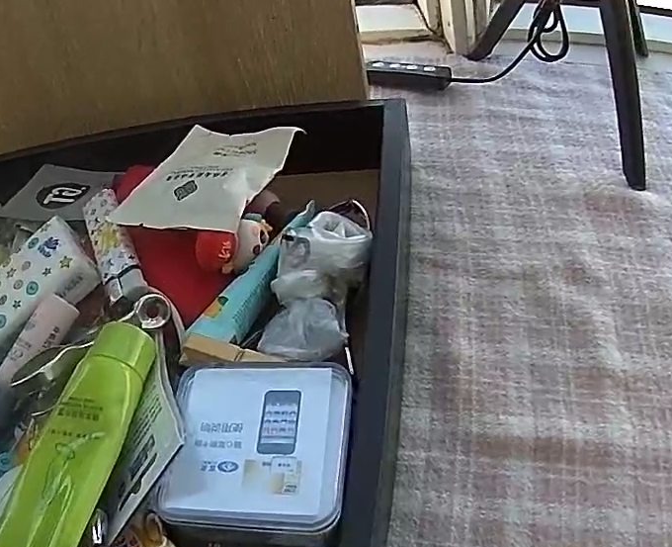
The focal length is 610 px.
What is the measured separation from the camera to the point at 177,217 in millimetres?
285

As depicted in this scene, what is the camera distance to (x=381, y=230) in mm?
281

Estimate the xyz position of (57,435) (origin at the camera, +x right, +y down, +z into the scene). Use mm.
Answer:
(-108, 61, 213)

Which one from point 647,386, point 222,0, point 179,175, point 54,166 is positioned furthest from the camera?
point 54,166

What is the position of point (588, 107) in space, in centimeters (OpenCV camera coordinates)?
(18.4, -12.7, 40.6)

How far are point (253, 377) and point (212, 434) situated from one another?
0.029m

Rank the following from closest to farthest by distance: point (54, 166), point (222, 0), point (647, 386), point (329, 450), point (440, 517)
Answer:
point (329, 450) < point (440, 517) < point (647, 386) < point (222, 0) < point (54, 166)

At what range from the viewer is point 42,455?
8.22 inches

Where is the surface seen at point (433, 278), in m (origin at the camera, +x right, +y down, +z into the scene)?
(0.051, 0.002, 0.319)

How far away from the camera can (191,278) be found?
0.290m

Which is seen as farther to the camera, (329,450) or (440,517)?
(440,517)

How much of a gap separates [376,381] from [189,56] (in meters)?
0.267

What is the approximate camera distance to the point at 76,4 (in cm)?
36.2

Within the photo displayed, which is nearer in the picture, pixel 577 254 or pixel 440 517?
pixel 440 517

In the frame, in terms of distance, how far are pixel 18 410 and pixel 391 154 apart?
9.00 inches

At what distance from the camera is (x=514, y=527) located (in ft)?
0.749

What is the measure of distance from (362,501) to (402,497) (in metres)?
0.053

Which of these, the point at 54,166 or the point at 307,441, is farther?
the point at 54,166

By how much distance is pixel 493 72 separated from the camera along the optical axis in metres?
0.444

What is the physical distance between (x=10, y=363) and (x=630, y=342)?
0.306 meters

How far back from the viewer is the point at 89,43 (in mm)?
381

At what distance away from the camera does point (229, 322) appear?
0.269m

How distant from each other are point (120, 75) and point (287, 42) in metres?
0.120
